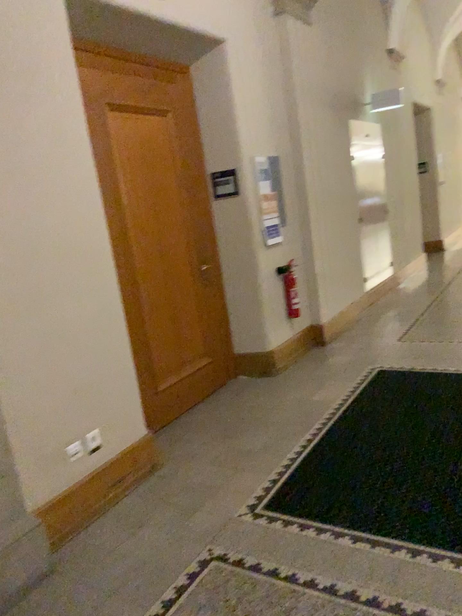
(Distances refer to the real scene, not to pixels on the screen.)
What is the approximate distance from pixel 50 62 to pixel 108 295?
3.98ft

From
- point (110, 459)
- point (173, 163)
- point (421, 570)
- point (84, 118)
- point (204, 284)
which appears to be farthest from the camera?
point (204, 284)

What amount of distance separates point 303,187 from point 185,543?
11.7 feet

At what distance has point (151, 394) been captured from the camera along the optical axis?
3.54 m

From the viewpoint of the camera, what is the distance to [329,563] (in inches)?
80.0

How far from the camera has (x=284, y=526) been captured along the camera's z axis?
230 centimetres

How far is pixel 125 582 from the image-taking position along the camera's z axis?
6.88 ft

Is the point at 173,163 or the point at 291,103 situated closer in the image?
the point at 173,163

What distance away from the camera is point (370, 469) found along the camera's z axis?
8.70ft

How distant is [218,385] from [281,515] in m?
1.97

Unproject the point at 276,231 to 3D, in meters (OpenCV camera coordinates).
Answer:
(0.42, -0.63, 4.60)

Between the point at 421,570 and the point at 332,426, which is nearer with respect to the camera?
the point at 421,570

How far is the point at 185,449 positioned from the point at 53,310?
1283mm

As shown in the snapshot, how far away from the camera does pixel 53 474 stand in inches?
96.7

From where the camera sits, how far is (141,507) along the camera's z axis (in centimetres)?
263

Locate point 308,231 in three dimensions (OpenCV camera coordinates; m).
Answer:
(0.76, -0.69, 4.98)

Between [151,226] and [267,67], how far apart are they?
6.66 ft

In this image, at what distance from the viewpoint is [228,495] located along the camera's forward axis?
8.57 ft

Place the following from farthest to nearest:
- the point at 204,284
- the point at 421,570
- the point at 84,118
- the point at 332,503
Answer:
the point at 204,284, the point at 84,118, the point at 332,503, the point at 421,570

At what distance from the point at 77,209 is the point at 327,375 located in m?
2.45

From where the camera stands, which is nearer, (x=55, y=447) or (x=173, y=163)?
(x=55, y=447)

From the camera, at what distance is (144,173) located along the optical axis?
3.57 m

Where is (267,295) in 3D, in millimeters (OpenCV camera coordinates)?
(318, -45, 4363)
